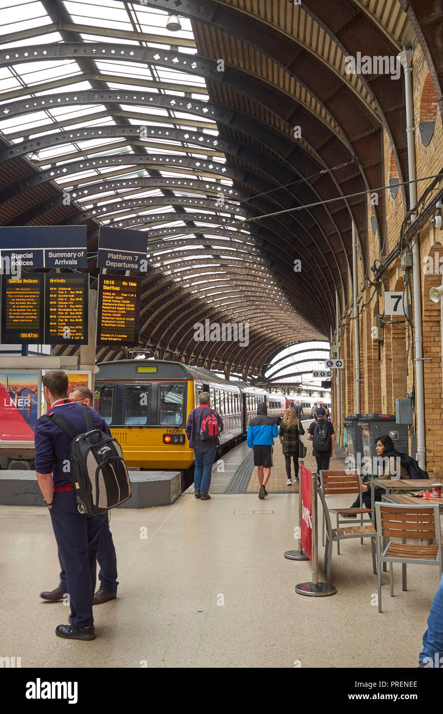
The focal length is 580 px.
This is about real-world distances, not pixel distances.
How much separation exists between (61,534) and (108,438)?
711 millimetres

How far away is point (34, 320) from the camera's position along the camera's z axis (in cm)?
1178

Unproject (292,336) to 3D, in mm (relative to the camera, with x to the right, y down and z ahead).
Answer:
(9714, -2830, 79188)

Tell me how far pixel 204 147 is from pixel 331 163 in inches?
210

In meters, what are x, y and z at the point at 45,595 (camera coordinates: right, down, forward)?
(-1.42, 1.93, 4.71)

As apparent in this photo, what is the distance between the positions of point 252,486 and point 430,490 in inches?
224

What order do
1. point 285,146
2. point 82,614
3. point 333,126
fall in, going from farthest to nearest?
point 285,146
point 333,126
point 82,614

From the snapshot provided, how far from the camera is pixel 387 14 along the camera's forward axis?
870 centimetres

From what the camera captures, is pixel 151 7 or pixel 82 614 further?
pixel 151 7

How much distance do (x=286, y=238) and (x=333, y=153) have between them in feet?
32.0

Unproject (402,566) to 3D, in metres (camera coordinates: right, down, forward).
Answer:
(1.66, 1.93, 5.34)

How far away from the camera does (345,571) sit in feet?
18.5

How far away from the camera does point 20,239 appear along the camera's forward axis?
1207 cm

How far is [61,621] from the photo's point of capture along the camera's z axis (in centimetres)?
425

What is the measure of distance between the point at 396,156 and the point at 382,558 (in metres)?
7.77

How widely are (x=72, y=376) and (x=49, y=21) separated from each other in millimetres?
8770

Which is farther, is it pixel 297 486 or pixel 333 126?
pixel 333 126

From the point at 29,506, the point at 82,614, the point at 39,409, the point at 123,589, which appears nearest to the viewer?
the point at 82,614

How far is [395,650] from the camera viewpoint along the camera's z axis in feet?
12.1

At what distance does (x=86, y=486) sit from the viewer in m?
3.85

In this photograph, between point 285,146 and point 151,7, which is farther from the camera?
point 285,146

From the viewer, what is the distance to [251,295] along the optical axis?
46625mm

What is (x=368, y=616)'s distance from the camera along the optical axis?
14.3 ft
